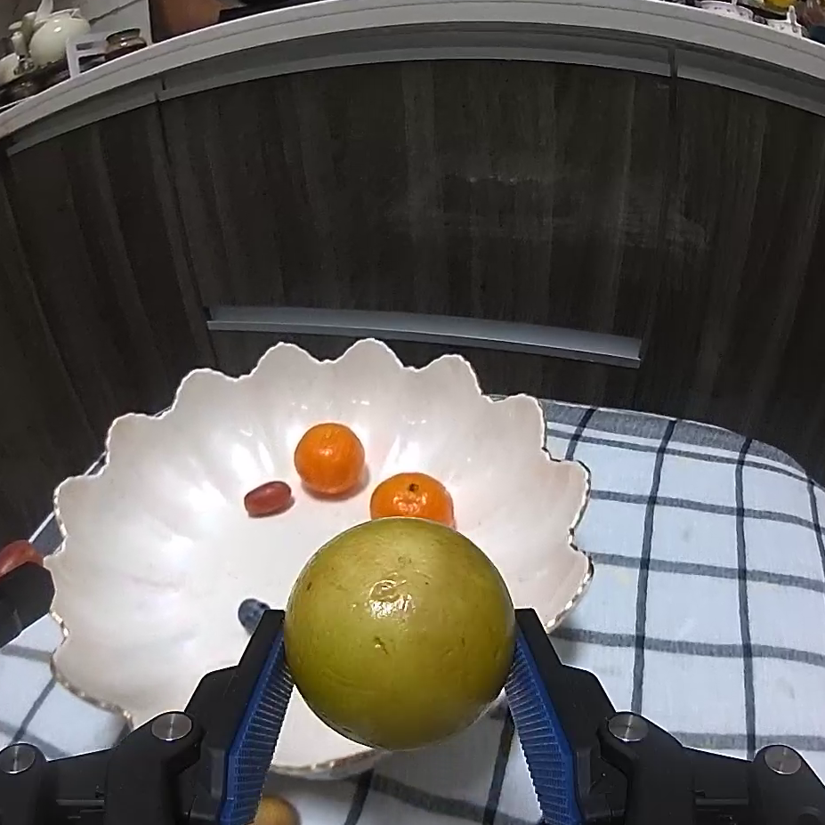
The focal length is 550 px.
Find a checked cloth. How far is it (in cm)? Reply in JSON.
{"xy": [734, 615], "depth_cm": 25.8}
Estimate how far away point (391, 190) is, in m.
0.55
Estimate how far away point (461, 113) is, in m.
0.47
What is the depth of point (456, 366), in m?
0.34
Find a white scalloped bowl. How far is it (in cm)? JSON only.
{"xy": [156, 567], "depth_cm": 30.1}
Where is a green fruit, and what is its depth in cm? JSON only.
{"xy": [398, 626], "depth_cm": 9.1}
